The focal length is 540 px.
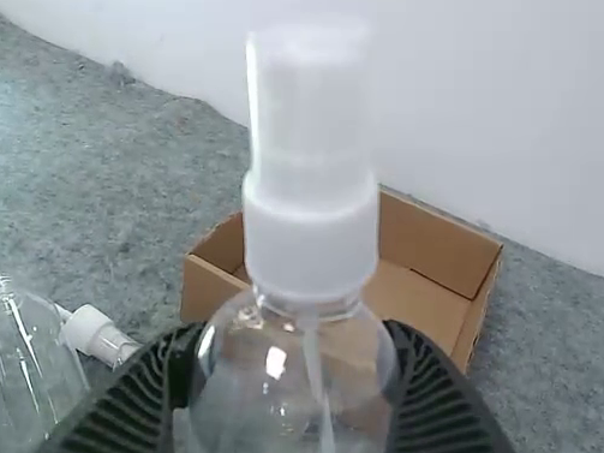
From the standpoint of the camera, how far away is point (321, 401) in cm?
10.2

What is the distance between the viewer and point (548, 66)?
0.42m

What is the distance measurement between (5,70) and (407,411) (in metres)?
0.60

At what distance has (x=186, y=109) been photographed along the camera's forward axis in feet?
1.84

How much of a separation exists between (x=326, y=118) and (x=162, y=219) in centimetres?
35.1

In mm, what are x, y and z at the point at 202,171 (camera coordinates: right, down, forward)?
(-89, -49, 479)

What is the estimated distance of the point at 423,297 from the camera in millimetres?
402

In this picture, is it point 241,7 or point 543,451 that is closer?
point 543,451

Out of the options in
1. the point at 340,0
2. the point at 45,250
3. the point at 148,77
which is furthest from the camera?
the point at 148,77

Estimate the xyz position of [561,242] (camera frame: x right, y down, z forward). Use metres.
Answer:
(0.224, 0.013, 0.475)

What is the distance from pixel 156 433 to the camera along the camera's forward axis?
3.59 inches

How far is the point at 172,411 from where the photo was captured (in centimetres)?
10.5

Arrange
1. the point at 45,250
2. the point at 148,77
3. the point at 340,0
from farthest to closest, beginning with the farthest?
the point at 148,77
the point at 340,0
the point at 45,250

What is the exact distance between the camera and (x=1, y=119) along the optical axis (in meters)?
0.48

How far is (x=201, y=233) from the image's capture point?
41.1cm

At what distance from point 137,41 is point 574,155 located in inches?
17.44

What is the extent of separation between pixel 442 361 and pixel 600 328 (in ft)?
1.23

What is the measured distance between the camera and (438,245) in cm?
40.1

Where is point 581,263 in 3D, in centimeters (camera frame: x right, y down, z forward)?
(24.2, 3.2, 47.5)

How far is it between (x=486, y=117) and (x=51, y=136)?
37.6cm

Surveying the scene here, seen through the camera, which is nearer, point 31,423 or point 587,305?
point 31,423

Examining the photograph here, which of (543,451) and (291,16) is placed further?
(291,16)

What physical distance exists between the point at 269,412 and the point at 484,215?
1.411 feet
